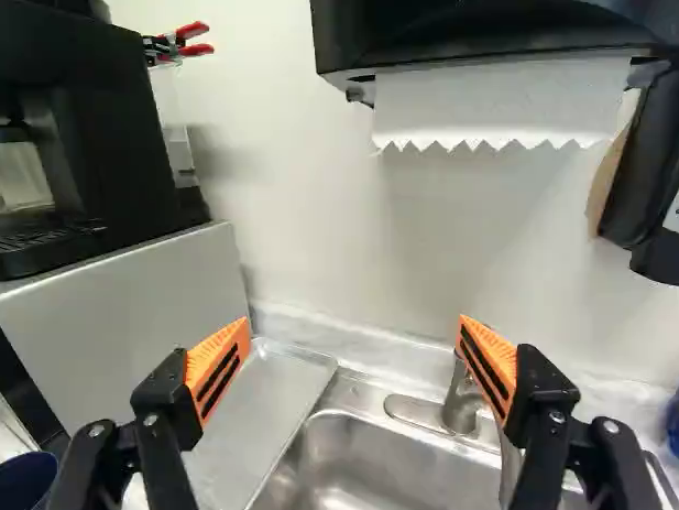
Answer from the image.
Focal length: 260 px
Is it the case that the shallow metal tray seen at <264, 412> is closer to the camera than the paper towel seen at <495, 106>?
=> no
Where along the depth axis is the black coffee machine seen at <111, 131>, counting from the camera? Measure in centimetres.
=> 38.3 cm
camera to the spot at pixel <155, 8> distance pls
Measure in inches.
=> 21.3 in
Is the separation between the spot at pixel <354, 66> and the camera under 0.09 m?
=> no
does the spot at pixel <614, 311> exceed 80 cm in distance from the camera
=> no
